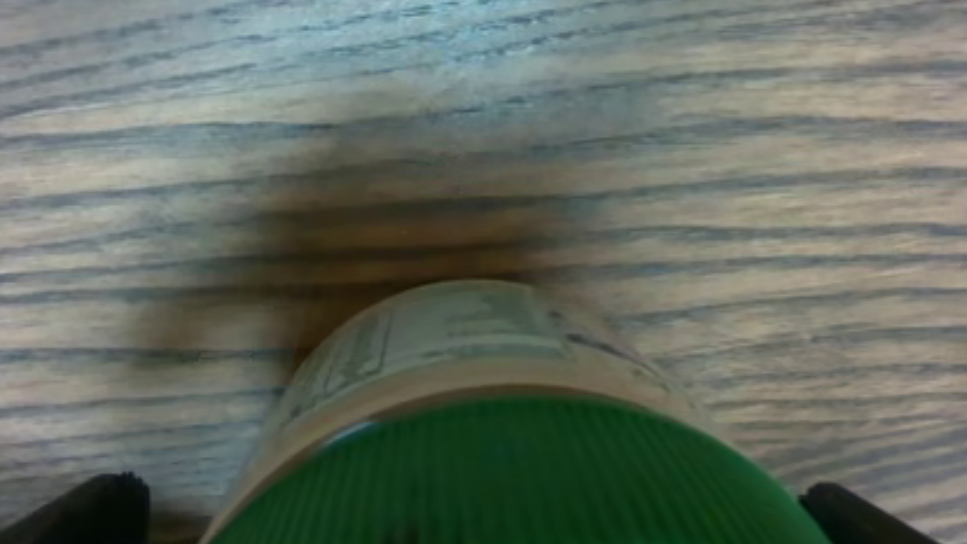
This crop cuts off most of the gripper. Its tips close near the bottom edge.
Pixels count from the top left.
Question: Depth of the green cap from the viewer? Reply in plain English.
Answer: It's about 0.04 m away.

